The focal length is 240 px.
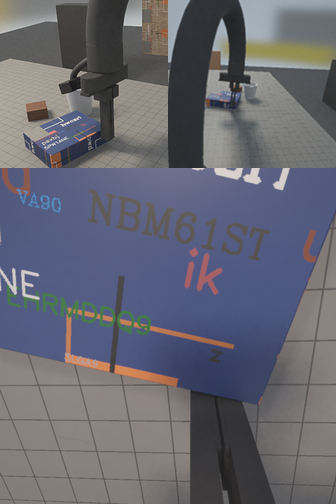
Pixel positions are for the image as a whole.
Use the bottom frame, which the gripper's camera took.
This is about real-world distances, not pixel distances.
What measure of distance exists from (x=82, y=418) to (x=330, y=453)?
154 mm

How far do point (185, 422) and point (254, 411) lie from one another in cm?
4.2

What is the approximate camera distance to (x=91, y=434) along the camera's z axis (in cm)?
16.1

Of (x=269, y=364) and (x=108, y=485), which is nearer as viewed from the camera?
(x=269, y=364)

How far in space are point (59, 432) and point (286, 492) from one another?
15.6cm

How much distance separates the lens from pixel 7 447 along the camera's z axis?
0.578ft

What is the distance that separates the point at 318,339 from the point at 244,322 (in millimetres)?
60

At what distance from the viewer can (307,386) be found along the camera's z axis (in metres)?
0.125

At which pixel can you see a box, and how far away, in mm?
(147, 267), 79 mm

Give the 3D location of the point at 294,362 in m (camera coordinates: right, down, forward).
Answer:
(0.066, 0.014, 0.121)

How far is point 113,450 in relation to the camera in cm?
16.4

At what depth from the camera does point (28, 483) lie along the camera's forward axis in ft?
0.618

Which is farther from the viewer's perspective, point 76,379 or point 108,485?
point 108,485

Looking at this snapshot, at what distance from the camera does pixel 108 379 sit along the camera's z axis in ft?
0.468

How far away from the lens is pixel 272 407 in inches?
5.26

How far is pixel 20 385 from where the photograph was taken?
15.4cm

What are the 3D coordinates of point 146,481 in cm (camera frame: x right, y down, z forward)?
(-1.5, 10.2, 17.1)
